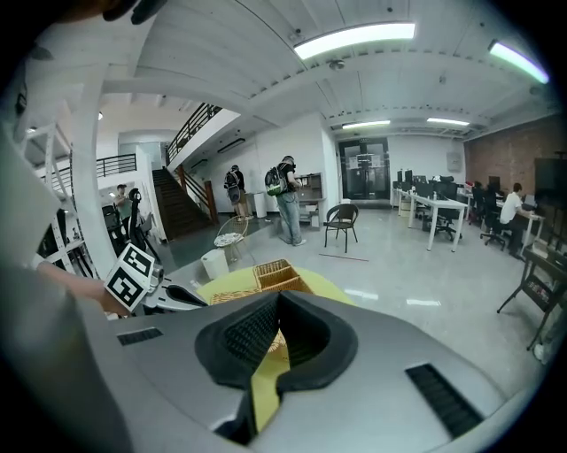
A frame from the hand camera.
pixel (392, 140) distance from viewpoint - 3.38 m
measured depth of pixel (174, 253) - 1.93 m
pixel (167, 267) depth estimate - 1.51 m
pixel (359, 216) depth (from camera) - 3.64 m
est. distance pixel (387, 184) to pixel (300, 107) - 3.92 m
